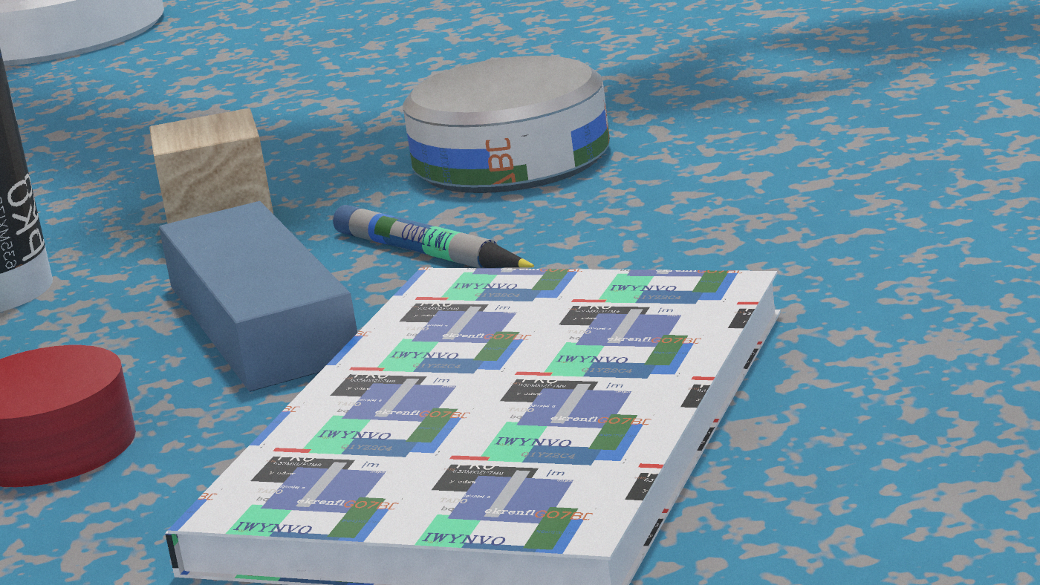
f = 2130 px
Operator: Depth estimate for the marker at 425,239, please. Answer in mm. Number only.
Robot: 809
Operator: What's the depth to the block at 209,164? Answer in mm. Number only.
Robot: 846
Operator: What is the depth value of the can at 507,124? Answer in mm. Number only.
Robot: 858
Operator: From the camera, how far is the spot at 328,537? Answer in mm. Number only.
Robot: 581
